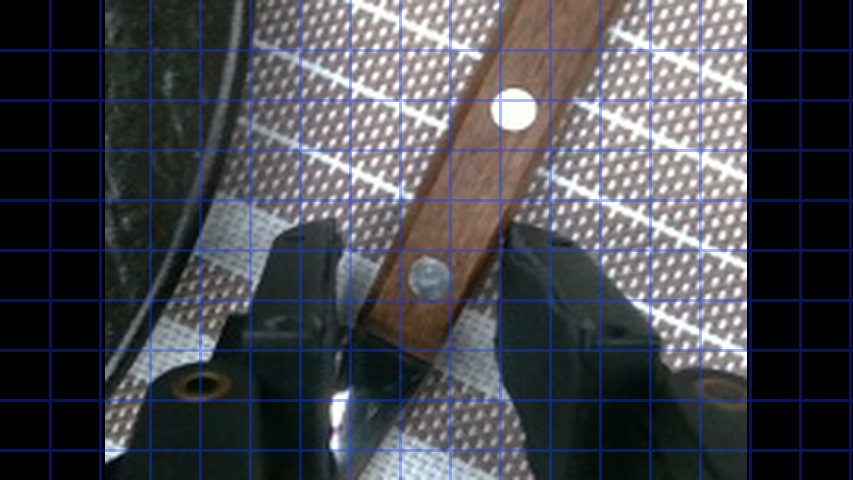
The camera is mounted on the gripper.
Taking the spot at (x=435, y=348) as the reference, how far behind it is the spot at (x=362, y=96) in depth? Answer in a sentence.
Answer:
Relative to the spot at (x=435, y=348), the spot at (x=362, y=96) is further back by 25mm.
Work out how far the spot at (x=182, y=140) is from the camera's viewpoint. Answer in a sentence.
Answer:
The camera is separated from the spot at (x=182, y=140) by 90mm.
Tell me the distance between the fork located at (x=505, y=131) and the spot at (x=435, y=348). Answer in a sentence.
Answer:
The distance of the fork located at (x=505, y=131) from the spot at (x=435, y=348) is about 35mm.
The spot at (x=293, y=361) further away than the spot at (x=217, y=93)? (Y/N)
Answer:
N.
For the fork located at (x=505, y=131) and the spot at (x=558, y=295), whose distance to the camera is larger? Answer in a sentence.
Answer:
As for the fork located at (x=505, y=131) and the spot at (x=558, y=295), the farther away is the fork located at (x=505, y=131).
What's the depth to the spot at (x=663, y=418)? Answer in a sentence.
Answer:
From the look of it, the spot at (x=663, y=418) is 68mm from the camera.
